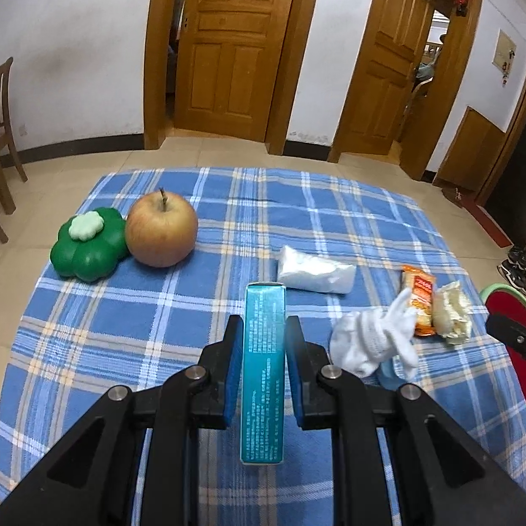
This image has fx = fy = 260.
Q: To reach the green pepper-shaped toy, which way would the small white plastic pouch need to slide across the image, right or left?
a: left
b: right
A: a
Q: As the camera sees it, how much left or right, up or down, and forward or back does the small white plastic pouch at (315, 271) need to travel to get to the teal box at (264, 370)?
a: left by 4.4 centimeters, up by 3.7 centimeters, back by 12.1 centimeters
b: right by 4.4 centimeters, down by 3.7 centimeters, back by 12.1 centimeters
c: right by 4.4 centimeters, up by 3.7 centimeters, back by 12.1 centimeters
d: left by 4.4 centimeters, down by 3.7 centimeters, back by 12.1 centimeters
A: d
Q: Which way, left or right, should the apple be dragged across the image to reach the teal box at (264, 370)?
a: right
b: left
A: a
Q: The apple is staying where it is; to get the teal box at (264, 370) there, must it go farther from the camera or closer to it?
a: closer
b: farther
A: b
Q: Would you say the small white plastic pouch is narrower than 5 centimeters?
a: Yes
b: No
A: a
